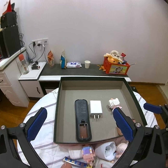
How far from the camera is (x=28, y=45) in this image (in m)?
0.828

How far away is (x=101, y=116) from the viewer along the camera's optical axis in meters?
0.254

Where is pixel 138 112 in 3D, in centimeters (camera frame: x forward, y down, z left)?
(22.5, 10.3, -19.9)

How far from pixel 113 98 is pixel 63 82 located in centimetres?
21.3

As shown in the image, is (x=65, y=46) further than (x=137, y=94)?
Yes

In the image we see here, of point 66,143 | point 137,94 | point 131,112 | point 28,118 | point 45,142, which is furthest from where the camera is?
point 137,94

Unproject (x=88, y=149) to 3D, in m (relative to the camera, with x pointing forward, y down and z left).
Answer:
(0.142, 0.155, -0.014)

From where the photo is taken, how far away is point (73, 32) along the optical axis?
2.713 feet

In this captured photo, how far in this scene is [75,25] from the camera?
0.764 metres

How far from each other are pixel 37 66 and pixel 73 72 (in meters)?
0.476

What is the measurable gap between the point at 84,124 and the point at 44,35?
1066 millimetres

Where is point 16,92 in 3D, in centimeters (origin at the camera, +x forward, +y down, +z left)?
(69.9, 10.7, 81.5)

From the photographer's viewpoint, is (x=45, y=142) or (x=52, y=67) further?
(x=52, y=67)

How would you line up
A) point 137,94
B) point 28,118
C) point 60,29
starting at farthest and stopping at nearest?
point 60,29
point 137,94
point 28,118

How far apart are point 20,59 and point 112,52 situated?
108.1 cm

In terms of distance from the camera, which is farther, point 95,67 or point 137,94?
point 95,67

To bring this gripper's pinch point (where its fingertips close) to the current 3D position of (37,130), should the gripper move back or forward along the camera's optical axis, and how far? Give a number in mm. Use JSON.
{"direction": "back", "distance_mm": 60}

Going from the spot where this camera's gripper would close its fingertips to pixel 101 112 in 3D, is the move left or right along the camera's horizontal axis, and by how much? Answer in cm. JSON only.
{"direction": "right", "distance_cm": 6.3}

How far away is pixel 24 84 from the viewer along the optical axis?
80.5cm

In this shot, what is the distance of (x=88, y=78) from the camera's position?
317 mm

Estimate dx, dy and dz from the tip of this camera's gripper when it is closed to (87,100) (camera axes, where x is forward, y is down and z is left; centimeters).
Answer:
(17.0, 2.5, -2.2)

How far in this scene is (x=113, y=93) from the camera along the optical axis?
334 mm

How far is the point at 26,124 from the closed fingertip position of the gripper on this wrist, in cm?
8.8

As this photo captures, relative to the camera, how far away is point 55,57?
3.378 feet

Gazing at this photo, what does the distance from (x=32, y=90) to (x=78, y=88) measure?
0.861 m

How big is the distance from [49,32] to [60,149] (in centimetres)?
109.8

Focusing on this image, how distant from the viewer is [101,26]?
0.789m
